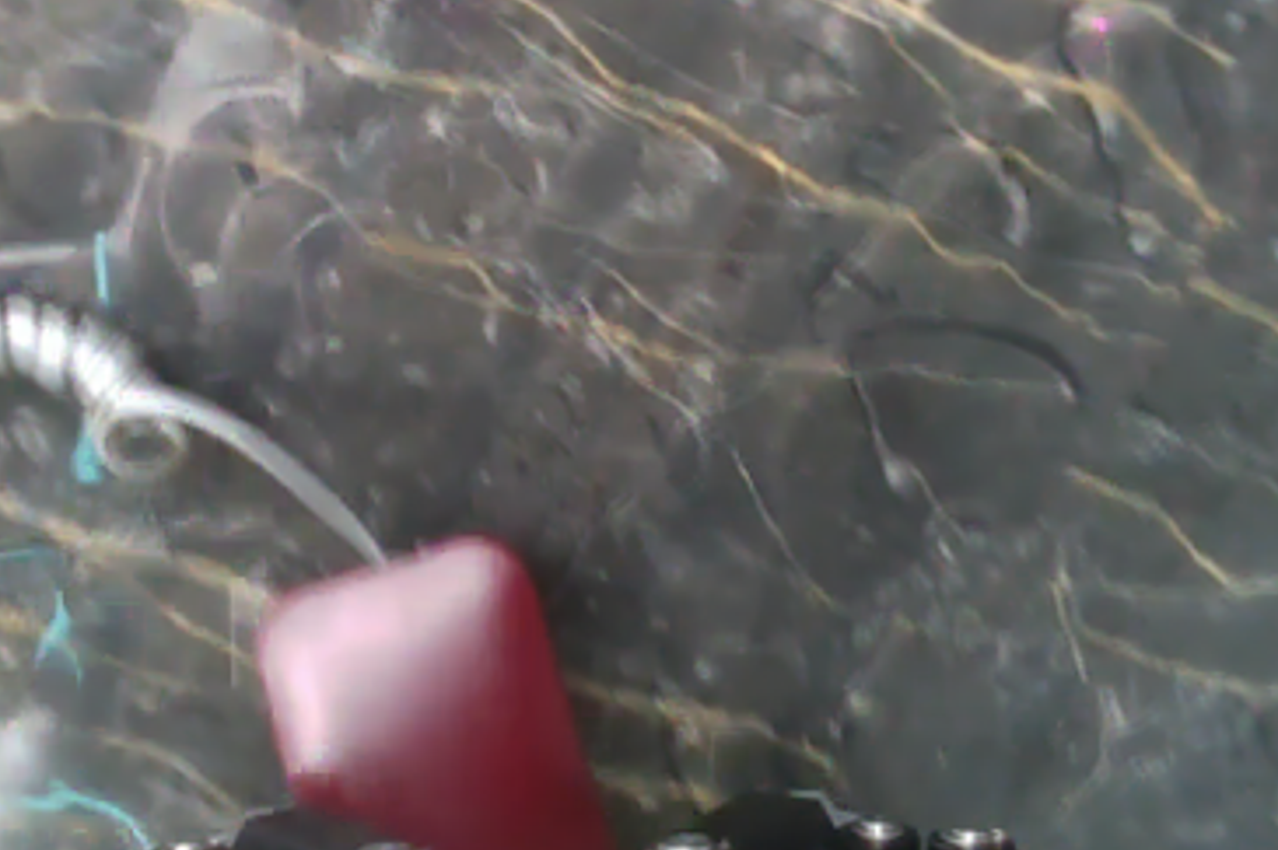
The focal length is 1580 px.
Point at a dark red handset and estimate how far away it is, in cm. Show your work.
Pixel: (425, 729)
Edge pixels: (293, 785), (566, 697)
Apparent span = √((566 − 293)² + (785 − 697)²) = 287 px
True span ≈ 4.6 cm
Distance from the camera = focal length × true span ÷ apparent span = 1580 × 4.6 ÷ 287 = 25.3 cm
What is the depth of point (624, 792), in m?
0.291
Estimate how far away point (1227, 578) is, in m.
0.298
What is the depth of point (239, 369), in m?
0.263
